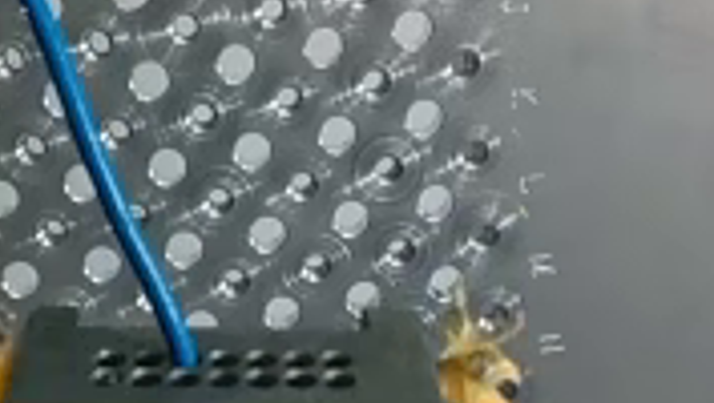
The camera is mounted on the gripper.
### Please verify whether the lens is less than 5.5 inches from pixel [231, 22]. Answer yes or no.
No.

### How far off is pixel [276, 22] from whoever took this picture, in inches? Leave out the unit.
12.0

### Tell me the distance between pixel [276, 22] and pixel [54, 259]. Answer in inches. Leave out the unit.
3.3

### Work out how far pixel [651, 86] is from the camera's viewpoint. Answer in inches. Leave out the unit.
12.5

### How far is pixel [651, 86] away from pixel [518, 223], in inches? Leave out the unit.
1.8

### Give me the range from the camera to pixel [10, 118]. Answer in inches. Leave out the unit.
11.9

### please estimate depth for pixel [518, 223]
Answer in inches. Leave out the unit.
12.7

